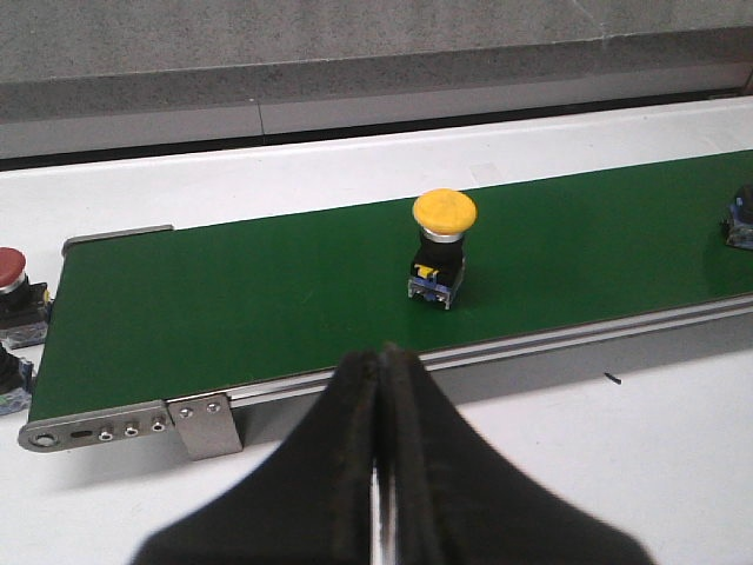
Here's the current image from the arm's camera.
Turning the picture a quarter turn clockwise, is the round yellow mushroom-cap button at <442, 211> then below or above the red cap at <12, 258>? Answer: below
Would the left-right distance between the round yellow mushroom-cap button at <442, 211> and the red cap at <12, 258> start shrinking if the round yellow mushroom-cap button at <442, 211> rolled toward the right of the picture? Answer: no
